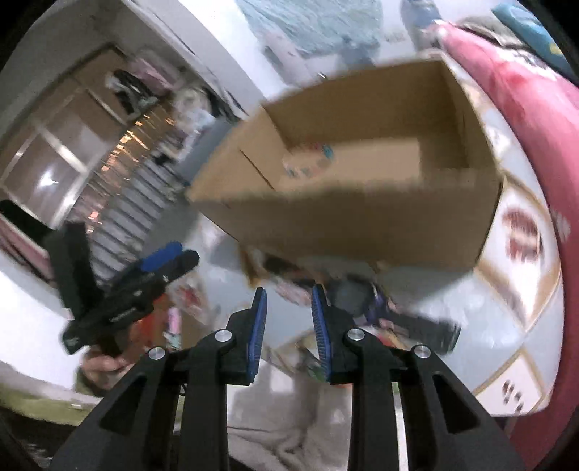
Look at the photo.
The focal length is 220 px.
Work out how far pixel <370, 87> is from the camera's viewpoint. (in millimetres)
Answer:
Around 245mm.
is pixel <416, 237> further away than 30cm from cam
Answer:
No.
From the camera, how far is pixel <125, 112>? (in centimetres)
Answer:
Around 171cm.
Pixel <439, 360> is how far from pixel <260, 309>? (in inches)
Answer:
Around 3in.
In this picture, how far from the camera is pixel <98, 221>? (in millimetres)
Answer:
Around 1753mm.
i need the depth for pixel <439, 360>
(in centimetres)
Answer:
Around 6cm.
